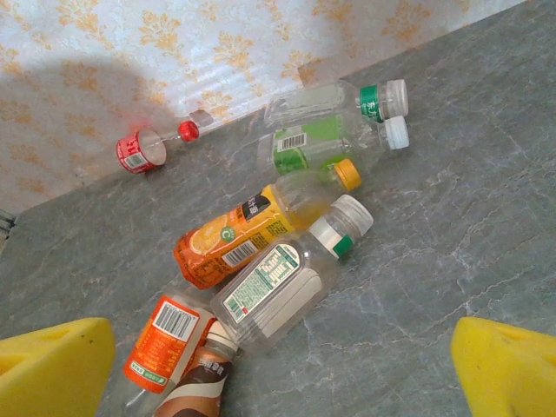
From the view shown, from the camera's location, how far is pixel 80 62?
0.458 m

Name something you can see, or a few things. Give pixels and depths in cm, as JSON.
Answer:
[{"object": "white-label bottle", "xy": [278, 291], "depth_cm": 28.2}, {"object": "red-label bottle", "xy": [139, 152], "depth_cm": 51.4}, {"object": "green-label bottle", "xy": [313, 143], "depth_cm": 35.2}, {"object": "orange-label bottle", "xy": [228, 243], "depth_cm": 33.5}]

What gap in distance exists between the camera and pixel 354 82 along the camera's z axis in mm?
465

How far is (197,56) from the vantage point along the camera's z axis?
17.97 inches

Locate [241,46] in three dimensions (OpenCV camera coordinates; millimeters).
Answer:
(-53, -210, 447)

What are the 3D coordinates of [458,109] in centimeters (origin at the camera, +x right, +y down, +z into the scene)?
(19.3, -10.6, 36.8)

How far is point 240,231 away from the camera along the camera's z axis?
0.334 metres

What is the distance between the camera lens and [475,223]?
29.7 cm

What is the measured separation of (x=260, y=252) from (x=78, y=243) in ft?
1.215

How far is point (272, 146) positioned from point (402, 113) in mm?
146

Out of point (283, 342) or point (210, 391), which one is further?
point (283, 342)

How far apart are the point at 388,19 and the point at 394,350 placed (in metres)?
0.384

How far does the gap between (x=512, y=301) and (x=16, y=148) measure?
731 mm

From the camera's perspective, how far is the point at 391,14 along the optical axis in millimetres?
418

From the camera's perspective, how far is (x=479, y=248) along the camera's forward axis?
285 millimetres

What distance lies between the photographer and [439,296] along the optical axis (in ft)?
0.915

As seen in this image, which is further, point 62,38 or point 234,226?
point 62,38

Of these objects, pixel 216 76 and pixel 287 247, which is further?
pixel 216 76
